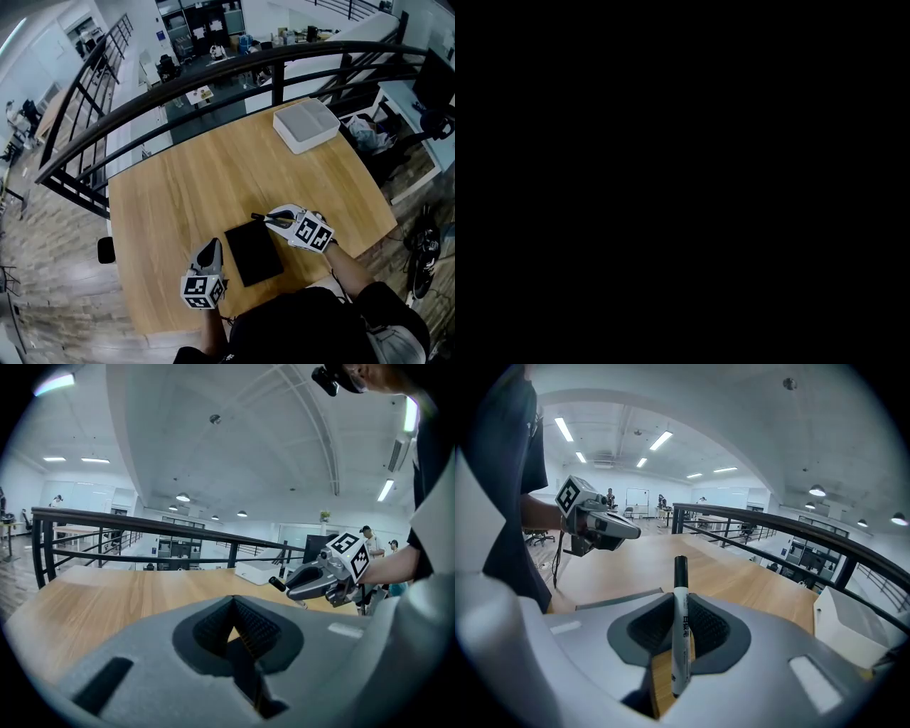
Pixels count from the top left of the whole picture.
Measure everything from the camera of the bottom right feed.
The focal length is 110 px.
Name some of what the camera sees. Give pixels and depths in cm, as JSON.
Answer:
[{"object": "marker pen", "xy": [680, 626], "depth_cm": 9.2}]

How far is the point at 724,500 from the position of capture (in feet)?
16.745

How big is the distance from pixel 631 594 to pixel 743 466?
18.768 ft

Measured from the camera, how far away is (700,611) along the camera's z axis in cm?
8.2

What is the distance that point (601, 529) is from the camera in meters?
0.175

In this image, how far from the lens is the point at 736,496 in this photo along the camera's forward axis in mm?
4685

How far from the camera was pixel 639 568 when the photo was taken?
37.6 centimetres

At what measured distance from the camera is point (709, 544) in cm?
72.7

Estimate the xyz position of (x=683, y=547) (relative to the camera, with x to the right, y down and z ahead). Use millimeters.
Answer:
(4, 37, 621)

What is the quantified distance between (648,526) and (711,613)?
5.029 m

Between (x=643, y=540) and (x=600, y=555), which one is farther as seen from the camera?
(x=643, y=540)

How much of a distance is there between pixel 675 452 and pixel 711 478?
2.518 metres

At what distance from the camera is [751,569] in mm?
444

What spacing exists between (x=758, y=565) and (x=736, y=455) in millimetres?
2340

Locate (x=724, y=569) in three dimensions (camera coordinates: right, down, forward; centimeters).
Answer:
(17.6, 11.9, 42.8)

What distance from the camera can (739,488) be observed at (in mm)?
4519

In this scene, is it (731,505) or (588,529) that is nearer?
(588,529)

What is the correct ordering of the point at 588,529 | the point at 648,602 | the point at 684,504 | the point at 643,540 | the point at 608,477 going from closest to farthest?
the point at 648,602 < the point at 588,529 < the point at 643,540 < the point at 684,504 < the point at 608,477
